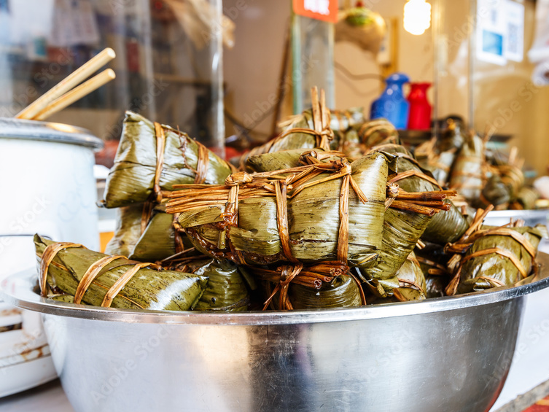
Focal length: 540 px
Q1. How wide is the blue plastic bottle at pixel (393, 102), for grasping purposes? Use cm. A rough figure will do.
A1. about 8 cm

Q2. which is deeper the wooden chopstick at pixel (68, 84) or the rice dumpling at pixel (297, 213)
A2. the wooden chopstick

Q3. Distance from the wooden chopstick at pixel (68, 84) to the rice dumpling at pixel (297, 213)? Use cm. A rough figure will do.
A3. about 25 cm

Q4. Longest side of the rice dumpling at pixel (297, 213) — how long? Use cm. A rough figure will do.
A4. about 16 cm

